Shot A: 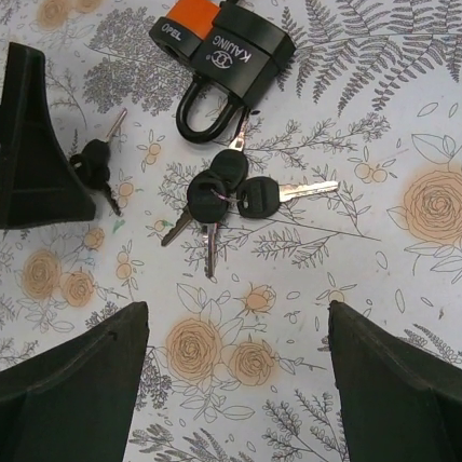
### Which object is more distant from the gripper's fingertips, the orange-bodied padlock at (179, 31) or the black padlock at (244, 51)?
The orange-bodied padlock.

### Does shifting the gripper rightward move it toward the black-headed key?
No.

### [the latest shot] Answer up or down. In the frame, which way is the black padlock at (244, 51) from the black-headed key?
Up.

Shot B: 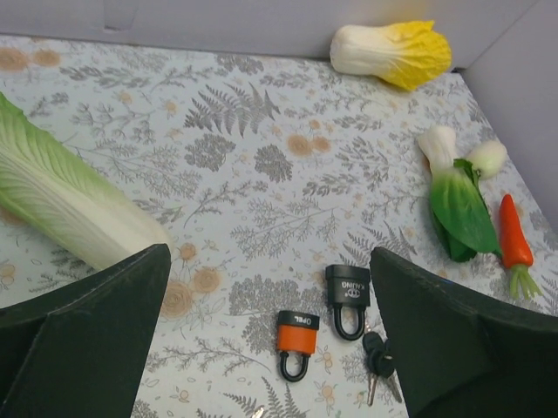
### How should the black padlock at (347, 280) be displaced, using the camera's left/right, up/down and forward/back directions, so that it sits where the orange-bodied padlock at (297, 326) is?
Left by 6.4 cm / down by 4.2 cm / back by 4.3 cm.

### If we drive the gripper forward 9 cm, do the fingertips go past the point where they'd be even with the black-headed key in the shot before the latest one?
No.

